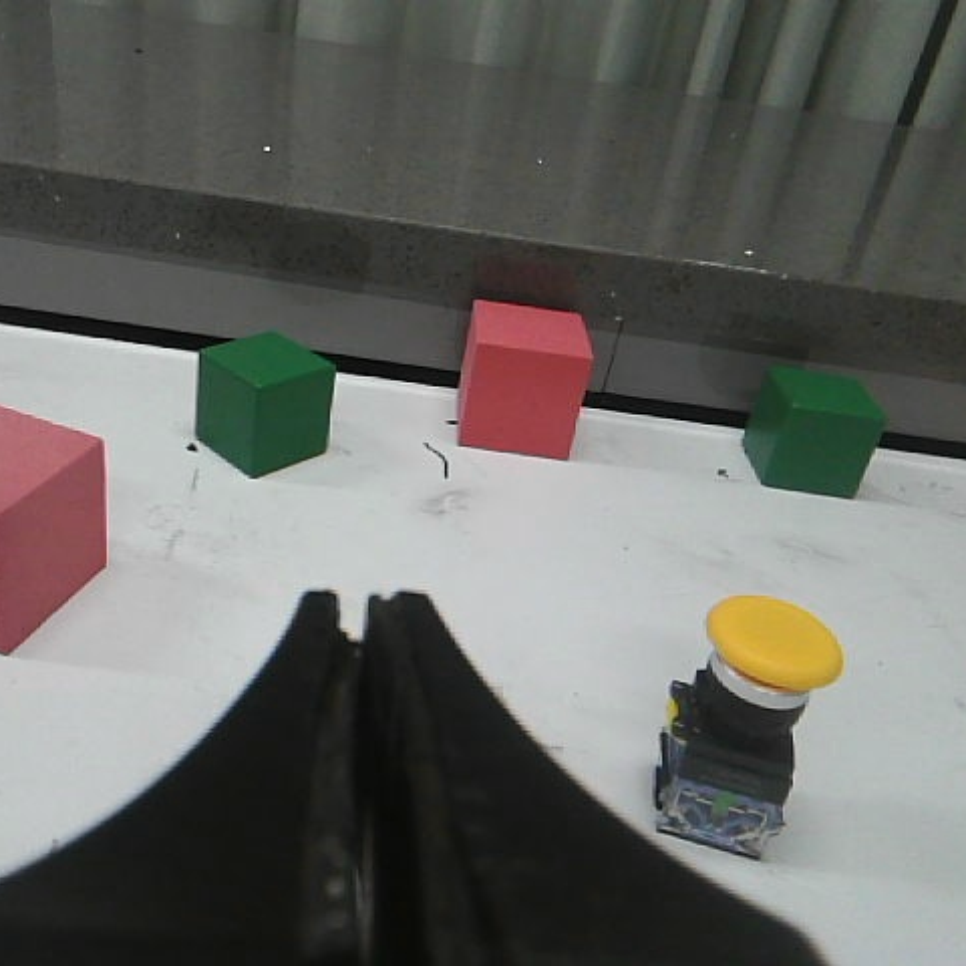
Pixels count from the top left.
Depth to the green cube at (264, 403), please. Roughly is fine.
45 cm

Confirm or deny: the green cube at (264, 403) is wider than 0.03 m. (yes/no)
yes

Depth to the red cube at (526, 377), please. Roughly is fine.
49 cm

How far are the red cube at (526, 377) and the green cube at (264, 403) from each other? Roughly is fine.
13 cm

